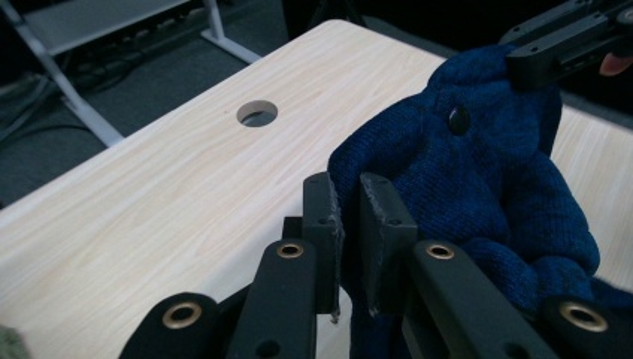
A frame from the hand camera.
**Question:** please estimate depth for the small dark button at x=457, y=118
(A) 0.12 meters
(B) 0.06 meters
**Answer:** (A)

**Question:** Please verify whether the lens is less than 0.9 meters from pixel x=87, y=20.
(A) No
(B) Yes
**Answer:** (A)

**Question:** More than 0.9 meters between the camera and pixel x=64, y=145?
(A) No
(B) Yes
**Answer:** (B)

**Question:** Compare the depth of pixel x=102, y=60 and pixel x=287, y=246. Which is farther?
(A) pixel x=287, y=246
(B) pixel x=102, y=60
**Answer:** (B)

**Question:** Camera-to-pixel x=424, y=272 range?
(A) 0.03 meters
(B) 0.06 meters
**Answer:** (B)

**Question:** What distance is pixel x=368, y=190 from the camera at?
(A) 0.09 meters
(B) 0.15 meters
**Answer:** (A)

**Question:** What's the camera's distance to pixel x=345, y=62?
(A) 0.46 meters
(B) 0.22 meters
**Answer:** (A)

